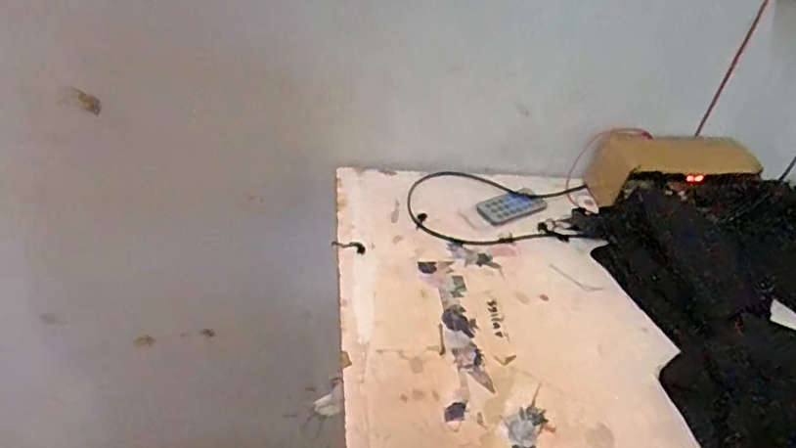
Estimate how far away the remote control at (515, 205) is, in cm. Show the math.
Edges: (484, 219), (543, 199)
Real size across the line of sight: about 7.3 cm
Apparent size = sqrt((543 - 484)^2 + (219 - 199)^2) = 62 px
Focal length: about 570 px
Distance = focal length * real size / apparent size = 570 * 7.3 / 62 = 67.1 cm
